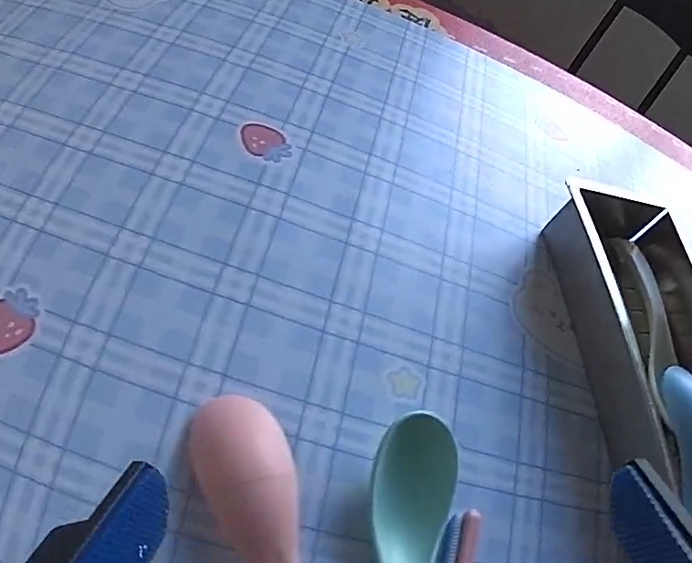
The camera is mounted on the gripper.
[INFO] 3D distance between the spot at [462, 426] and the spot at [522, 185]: 6.8 inches.
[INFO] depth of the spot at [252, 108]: 12.0 inches.
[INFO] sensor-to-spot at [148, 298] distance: 9.0 inches.
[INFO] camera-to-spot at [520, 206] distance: 13.2 inches.
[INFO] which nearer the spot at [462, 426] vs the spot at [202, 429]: The spot at [202, 429].
